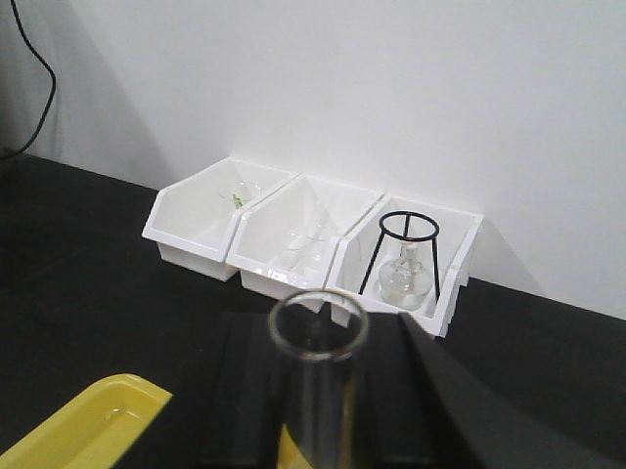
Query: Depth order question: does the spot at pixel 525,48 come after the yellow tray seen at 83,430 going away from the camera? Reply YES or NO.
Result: YES.
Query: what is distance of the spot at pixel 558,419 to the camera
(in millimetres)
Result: Approximately 548 mm.
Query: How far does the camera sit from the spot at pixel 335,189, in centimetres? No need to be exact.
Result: Looks like 84 cm.
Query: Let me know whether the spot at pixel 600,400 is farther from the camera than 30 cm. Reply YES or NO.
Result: YES.
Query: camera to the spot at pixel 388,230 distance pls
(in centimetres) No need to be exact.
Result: It's about 69 cm away.
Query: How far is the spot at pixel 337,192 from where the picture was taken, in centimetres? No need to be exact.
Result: Roughly 84 cm from the viewpoint.
